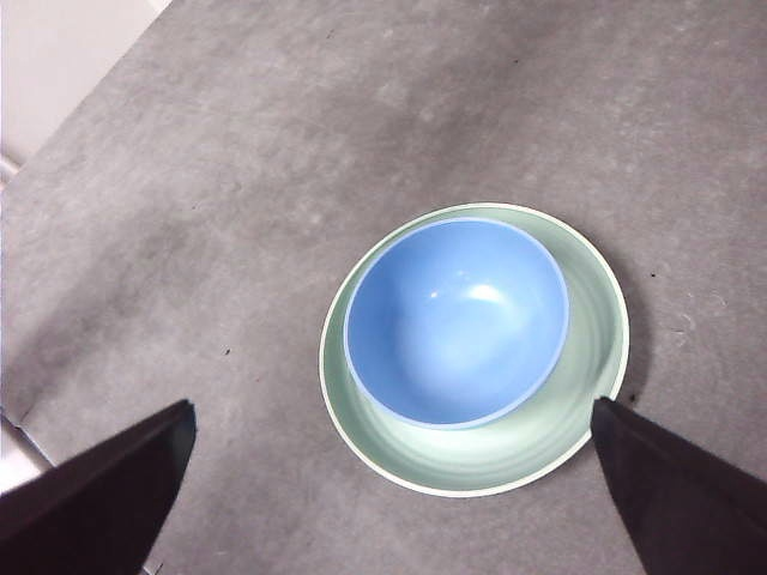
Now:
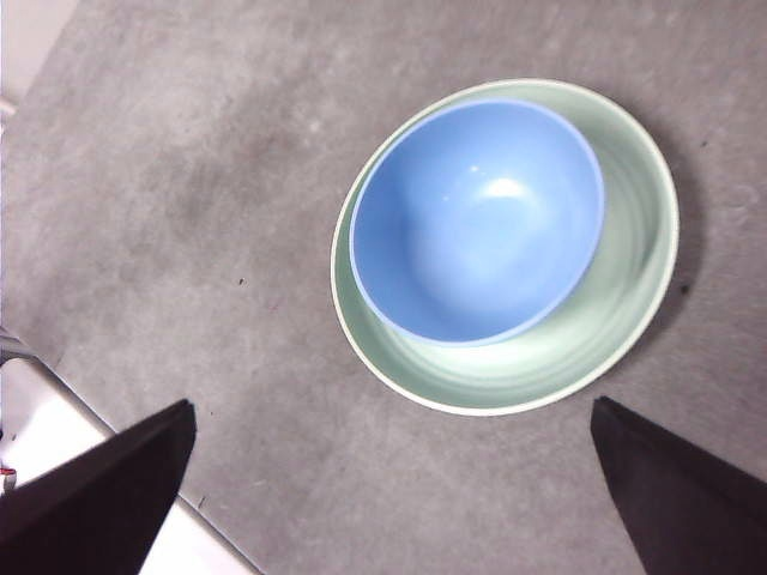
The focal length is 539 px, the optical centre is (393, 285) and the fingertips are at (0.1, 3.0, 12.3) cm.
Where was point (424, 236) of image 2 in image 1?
[411, 325]
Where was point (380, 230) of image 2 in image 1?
[372, 315]
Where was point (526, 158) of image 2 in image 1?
[505, 269]
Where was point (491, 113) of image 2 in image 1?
[479, 230]
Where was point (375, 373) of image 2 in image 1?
[352, 448]
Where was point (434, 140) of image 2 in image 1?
[428, 245]
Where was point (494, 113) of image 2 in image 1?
[481, 230]
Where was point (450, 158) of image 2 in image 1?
[440, 261]
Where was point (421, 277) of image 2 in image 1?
[403, 361]
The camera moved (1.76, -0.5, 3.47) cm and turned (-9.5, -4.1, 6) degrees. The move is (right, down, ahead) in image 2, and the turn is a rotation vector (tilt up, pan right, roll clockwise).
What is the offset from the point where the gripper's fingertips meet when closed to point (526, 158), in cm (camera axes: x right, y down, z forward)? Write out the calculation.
Same point in image 1: (505, 269)
Lens distortion: small, but the shift is too small to rely on once the turn is undone
Depth by eye ≈ 31.3 cm
Right of the camera = (x − centre x) × depth / focal length = (526 − 393) × 31.3 / 539 = 7.7 cm
Down from the camera = (y − centre y) × depth / focal length = (158 − 285) × 31.3 / 539 = -7.4 cm
Offset = (right, down, depth) − fingertips = (7.7, -7.4, 31.3) − (0.1, 3.0, 12.3) = (7.6, -10.4, 19.0) cm
Would closing now pinch that exact spot? no
